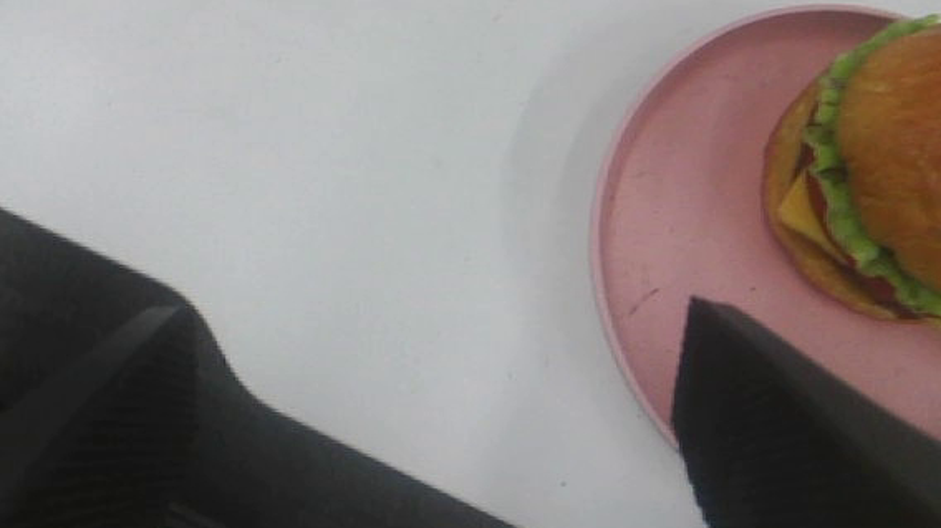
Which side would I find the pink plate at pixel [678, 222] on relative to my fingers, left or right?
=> right
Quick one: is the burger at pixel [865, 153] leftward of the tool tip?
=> Nope.
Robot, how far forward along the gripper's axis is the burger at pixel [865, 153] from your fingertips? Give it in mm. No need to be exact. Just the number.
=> 163
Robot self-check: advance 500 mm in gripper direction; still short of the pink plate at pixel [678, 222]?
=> Nope.
